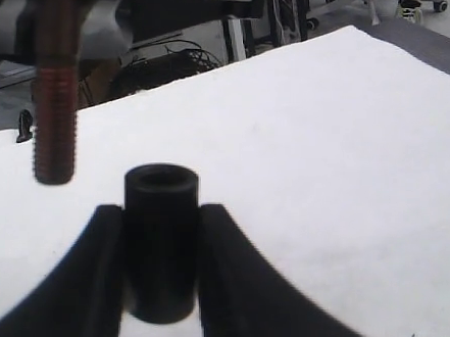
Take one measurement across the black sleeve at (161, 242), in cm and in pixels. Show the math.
Physical size: about 3.5 cm
Opposite edges: (161, 163), (161, 324)
Apparent size = 324 - 163 = 161 px
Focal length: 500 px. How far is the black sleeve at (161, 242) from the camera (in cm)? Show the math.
Distance = focal length * physical size / apparent size = 500 * 3.5 / 161 = 10.9 cm
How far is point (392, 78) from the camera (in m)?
0.61
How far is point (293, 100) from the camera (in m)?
0.62
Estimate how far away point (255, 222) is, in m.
0.45
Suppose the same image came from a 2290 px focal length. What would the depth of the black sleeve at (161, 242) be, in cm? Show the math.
Distance = focal length * physical size / apparent size = 2290 * 3.5 / 161 = 49.8 cm
